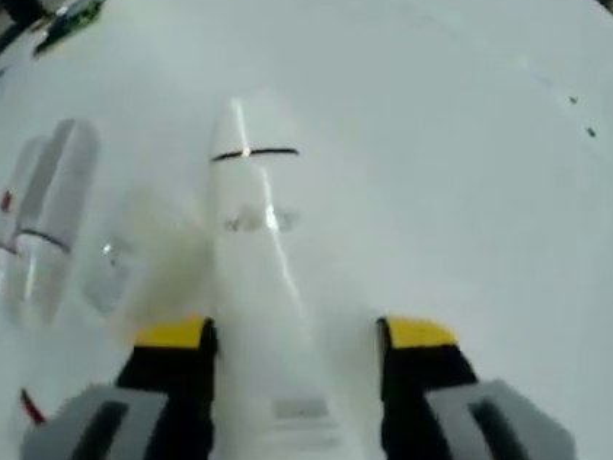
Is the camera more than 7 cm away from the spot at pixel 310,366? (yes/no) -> yes
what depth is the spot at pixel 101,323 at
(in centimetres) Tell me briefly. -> Depth: 12.9 cm.
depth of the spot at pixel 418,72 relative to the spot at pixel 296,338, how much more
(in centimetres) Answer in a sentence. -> Depth difference is 5.3 cm.
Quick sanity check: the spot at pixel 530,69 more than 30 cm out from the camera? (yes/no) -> no
